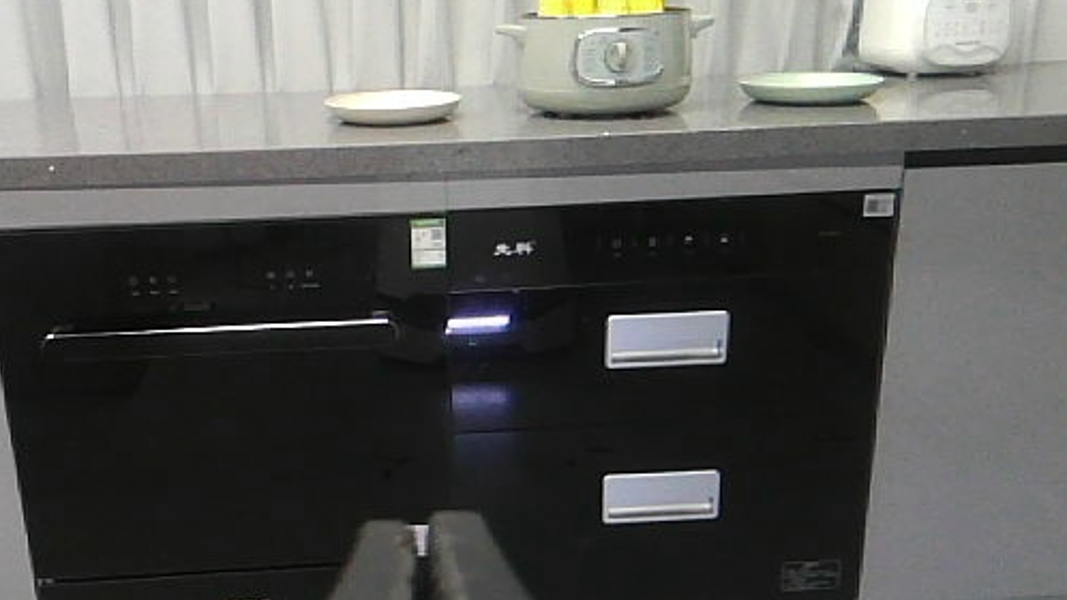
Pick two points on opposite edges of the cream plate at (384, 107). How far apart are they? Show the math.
Physical span ≈ 17.7 cm
Opposite edges: (326, 107), (455, 107)
Apparent span = 455 − 326 = 129 px
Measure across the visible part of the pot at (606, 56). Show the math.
Physical span ≈ 12.7 cm
Opposite edges: (604, 16), (609, 115)
Apparent span = √((609 − 604)² + (115 − 16)²) = 99 px
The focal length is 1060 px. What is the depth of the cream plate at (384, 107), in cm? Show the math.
Distance from the camera = focal length × physical span / apparent span = 1060 × 17.7 / 129 = 145.4 cm
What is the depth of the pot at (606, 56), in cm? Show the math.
Distance from the camera = focal length × physical span / apparent span = 1060 × 12.7 / 99 = 136.0 cm
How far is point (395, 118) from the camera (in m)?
1.438
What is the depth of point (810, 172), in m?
1.365
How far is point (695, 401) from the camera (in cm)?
146.6
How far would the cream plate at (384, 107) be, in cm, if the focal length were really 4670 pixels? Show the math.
Distance from the camera = focal length × physical span / apparent span = 4670 × 17.7 / 129 = 640.8 cm
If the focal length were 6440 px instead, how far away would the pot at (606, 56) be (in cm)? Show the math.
Distance from the camera = focal length × physical span / apparent span = 6440 × 12.7 / 99 = 826.1 cm
